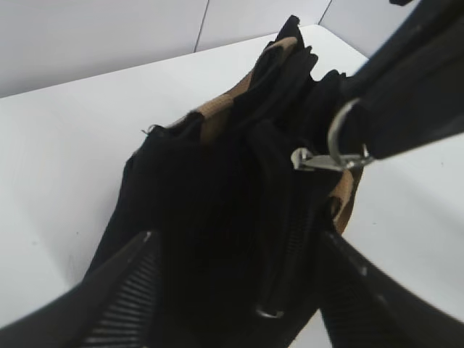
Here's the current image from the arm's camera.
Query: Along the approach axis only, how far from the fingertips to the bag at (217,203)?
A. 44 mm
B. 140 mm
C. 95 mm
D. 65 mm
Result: D.
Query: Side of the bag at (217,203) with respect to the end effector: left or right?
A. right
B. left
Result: B.
